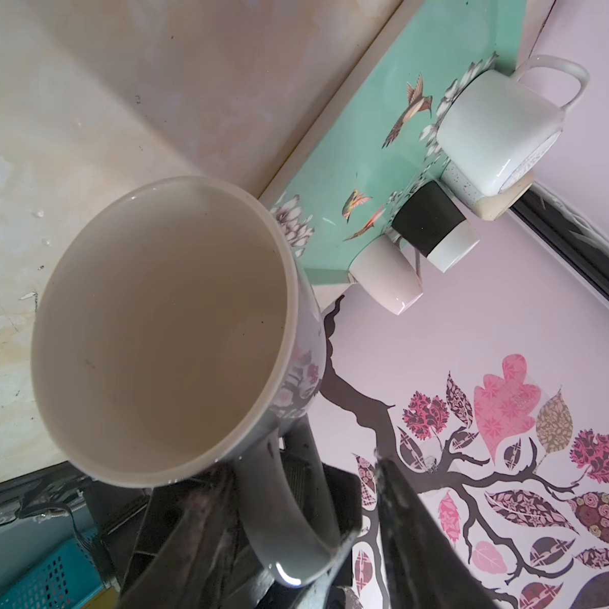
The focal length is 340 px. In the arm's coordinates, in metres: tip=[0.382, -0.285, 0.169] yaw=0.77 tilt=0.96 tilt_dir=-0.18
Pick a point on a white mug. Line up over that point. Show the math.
White mug: pixel (502, 125)
Where the gripper would land: (54, 132)
Gap right in the image ≈ 0.317 m
Gap up in the image ≈ -0.136 m, ignoring height (the point only appears above the landing spot because of the viewpoint)
Image right, in the arm's axes = (cos(yaw), sin(yaw)) = (cos(0.77), sin(0.77)) = (0.718, 0.696)
Image up, in the arm's axes = (-sin(yaw), cos(yaw)) = (-0.696, 0.718)
Move = gap right · image right + gap up · image up = 0.317 · (0.718, 0.696) + (-0.136) · (-0.696, 0.718) = (0.322, 0.123) m
Target = tip + move = (0.382, -0.285) + (0.322, 0.123) = (0.704, -0.162) m
Length of the move = √(0.322² + 0.123²) = 0.345 m
Lined up already (within 0.02 m)? 0.345 ≥ 0.02, so no
